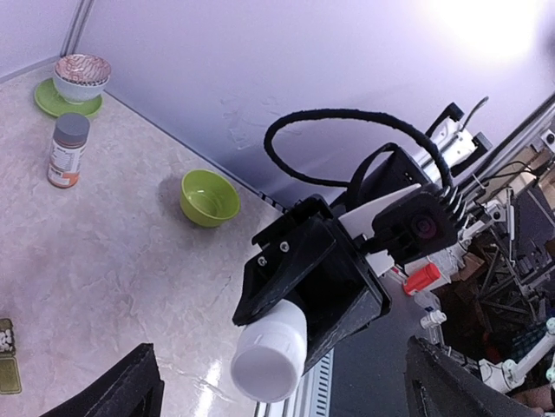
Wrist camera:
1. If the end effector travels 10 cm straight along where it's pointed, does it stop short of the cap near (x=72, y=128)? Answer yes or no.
yes
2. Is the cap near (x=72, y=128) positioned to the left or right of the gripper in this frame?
left
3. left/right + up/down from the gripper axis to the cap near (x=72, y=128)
27.5 cm left, 3.6 cm up
